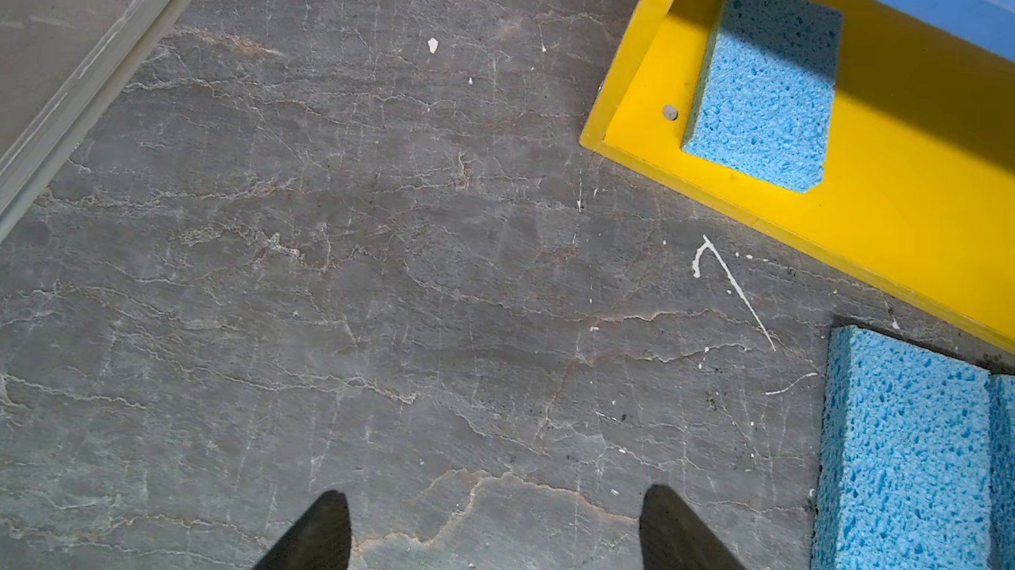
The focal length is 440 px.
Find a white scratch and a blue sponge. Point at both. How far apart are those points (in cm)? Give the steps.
White scratch: pixel (705, 246), depth ≈ 25.8 cm
Blue sponge: pixel (757, 129), depth ≈ 25.0 cm
Gap in the image plane ≈ 6.7 cm
Depth gap = 25.8 - 25.0 = 0.8 cm
Total distance = √(gap in the image plane² + depth gap²) = √(6.7² + 0.8²) = 6.7 cm
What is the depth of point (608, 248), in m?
0.253
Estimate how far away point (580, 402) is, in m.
0.229
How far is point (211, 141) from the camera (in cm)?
25.4
